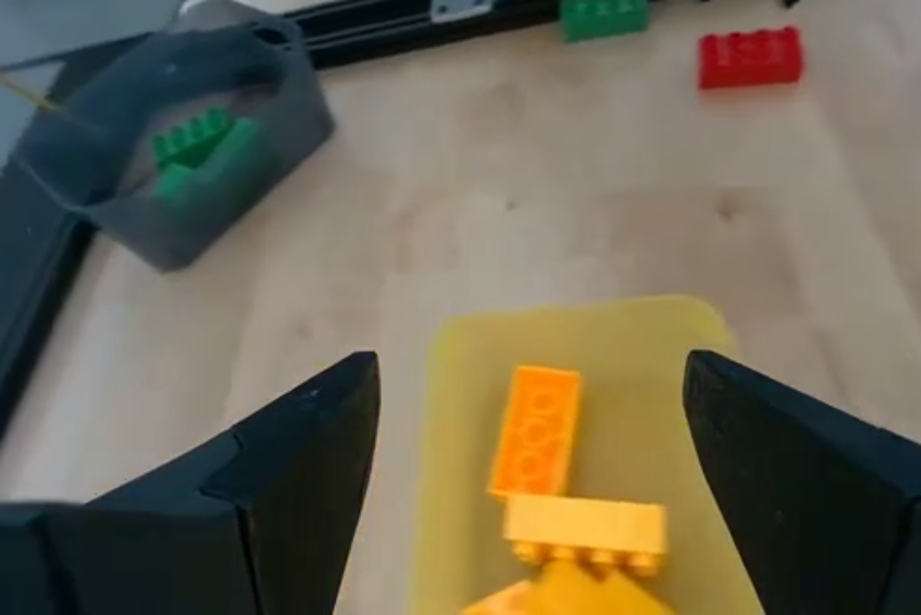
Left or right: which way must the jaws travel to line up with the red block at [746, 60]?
Right
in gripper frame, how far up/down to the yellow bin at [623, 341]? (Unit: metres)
0.064 m down
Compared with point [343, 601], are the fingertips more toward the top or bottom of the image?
Top
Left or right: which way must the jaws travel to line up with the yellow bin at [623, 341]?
Right
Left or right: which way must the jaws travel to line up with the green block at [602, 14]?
Right
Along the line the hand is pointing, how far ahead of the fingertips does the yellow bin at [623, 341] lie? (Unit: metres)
Approximately 0.157 m
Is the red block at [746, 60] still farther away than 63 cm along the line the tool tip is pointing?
No
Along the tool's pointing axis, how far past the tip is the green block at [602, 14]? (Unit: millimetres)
Approximately 390 mm
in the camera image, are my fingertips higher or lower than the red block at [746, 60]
Lower
